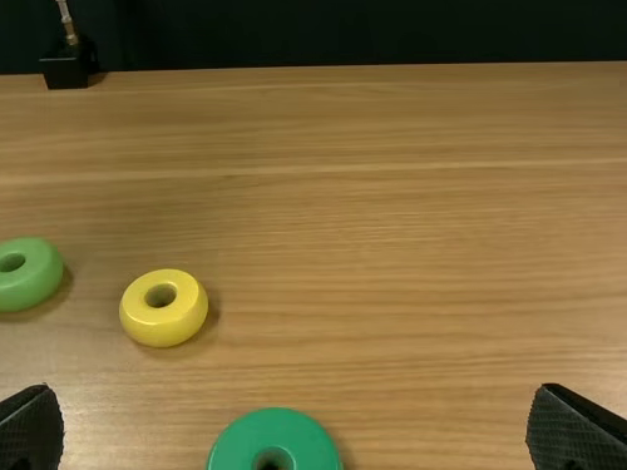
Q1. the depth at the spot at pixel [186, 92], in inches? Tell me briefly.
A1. Looking through the camera, the spot at pixel [186, 92] is about 21.0in away.

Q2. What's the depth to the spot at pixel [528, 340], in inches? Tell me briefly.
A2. The camera is separated from the spot at pixel [528, 340] by 11.0in.

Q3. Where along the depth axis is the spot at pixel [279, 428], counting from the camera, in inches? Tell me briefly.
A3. The range from the camera to the spot at pixel [279, 428] is 8.4in.

